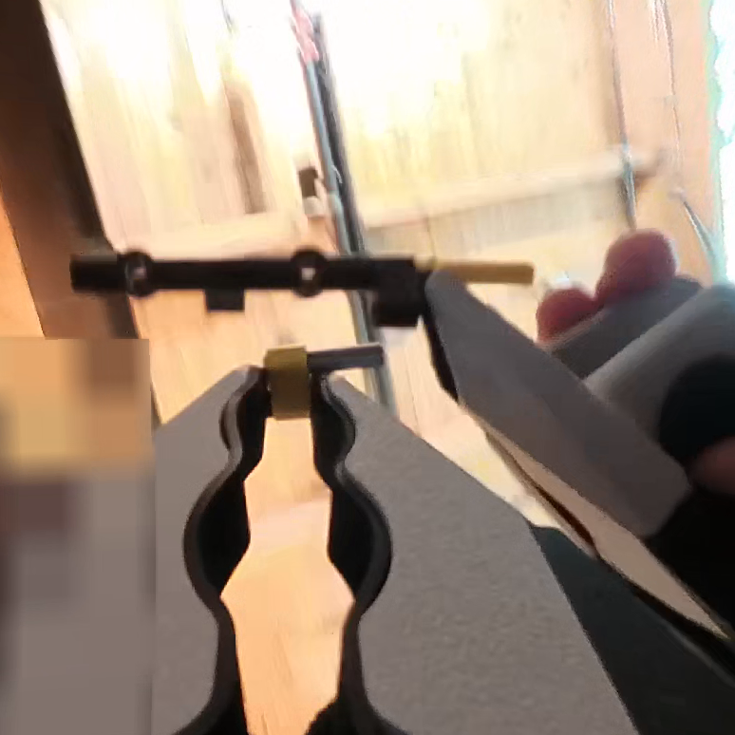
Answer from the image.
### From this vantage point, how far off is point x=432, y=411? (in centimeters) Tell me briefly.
It's 414 centimetres away.

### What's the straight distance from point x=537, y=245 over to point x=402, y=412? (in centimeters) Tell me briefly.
I'd say 156 centimetres.

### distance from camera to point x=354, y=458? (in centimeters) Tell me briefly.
That's 11 centimetres.

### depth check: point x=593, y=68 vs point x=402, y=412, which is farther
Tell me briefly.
My answer is point x=593, y=68.

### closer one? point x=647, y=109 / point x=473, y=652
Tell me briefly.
The closer one is point x=473, y=652.

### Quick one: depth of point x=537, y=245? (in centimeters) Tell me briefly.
About 486 centimetres from the camera.

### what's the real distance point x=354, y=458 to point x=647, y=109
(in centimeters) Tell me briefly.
roughly 577 centimetres

